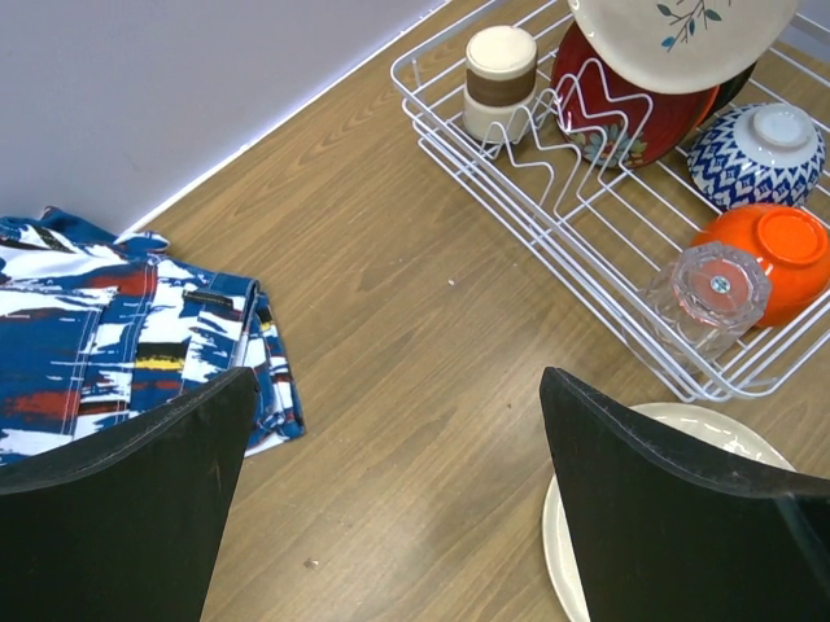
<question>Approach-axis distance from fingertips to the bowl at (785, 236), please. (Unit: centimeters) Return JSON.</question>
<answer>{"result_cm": 22.4}</answer>
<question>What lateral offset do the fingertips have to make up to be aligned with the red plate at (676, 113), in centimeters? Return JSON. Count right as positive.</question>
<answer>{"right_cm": 24.0}</answer>
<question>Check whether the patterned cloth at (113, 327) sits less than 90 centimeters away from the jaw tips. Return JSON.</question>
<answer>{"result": true}</answer>
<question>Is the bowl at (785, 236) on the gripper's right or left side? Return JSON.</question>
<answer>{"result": "right"}</answer>
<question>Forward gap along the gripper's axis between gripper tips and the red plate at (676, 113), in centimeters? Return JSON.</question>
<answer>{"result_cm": 35.1}</answer>
